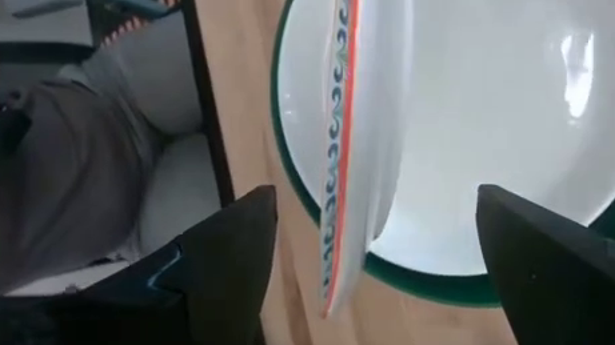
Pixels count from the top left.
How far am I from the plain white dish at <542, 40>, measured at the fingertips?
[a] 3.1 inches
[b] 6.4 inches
b

